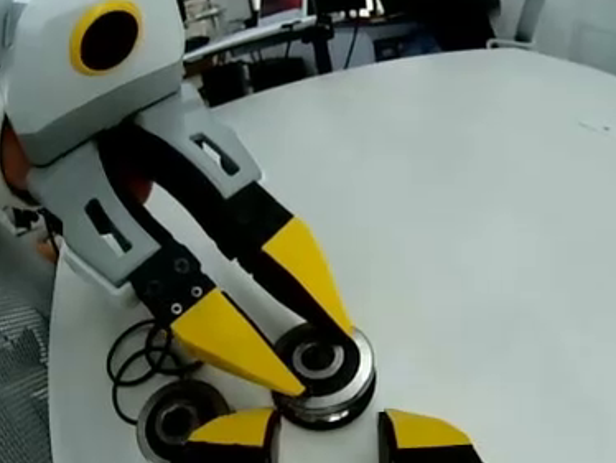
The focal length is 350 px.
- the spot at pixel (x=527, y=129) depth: 30.5 cm
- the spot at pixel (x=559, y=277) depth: 15.3 cm
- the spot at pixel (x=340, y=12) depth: 213.7 cm
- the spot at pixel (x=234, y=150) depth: 13.9 cm
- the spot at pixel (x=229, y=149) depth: 13.9 cm
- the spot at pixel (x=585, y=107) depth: 35.3 cm
